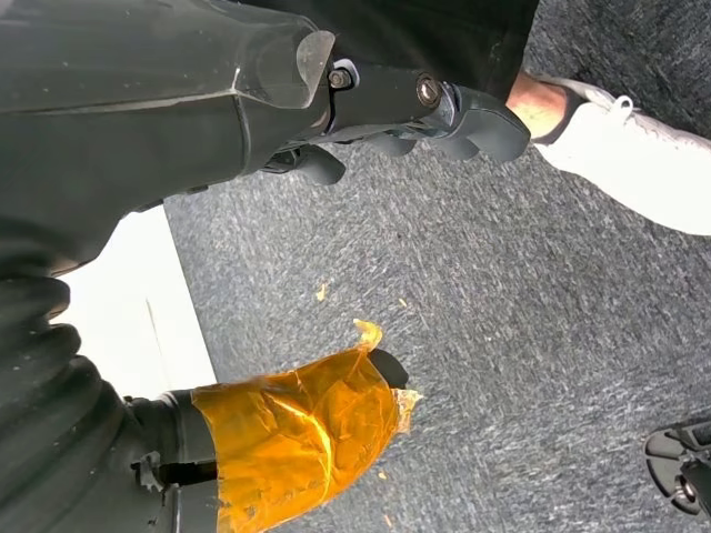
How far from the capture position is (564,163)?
1.499ft

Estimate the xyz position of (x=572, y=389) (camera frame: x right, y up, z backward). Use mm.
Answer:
(271, -153, -575)

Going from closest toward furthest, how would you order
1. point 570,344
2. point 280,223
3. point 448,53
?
point 448,53, point 570,344, point 280,223

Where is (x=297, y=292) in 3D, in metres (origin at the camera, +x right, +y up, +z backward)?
(-0.119, -0.054, -1.019)

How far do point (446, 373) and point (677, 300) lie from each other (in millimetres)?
346

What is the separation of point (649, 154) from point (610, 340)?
223 mm

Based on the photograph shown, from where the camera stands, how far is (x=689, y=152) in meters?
0.412

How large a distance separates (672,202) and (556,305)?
0.195 m

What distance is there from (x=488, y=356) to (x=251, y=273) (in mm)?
651

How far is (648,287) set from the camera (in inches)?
19.65

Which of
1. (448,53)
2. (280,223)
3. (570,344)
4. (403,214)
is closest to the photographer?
(448,53)

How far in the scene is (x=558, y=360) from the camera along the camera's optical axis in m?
0.585

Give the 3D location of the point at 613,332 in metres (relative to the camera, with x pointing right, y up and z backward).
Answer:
(0.300, -0.077, -0.530)

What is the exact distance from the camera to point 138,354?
4.291ft

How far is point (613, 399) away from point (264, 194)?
0.789 metres

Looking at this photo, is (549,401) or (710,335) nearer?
(710,335)

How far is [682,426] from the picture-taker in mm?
464

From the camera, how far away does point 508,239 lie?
2.057 feet

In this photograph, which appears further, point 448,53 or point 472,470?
point 472,470

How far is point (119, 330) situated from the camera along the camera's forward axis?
1303 millimetres

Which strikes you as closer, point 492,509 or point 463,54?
point 463,54

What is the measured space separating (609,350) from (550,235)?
15.3 centimetres

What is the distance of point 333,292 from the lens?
0.928 meters
